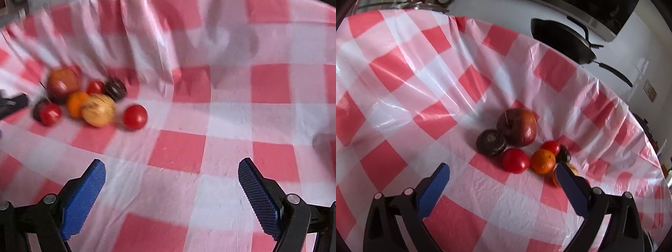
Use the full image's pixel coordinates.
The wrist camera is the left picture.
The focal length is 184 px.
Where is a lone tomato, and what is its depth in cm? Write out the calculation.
Position in the image: (135, 117)
Edges: (122, 121), (147, 113)
Apparent size = sqrt((147 - 122)^2 + (121 - 113)^2) = 26 px
Actual size: about 3.3 cm
Depth = focal length * actual size / apparent size = 184 * 3.3 / 26 = 23.4 cm
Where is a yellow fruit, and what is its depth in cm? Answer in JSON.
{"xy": [98, 110], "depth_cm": 21.2}
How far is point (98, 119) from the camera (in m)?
0.215
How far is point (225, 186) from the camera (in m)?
0.161
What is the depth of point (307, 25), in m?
0.162
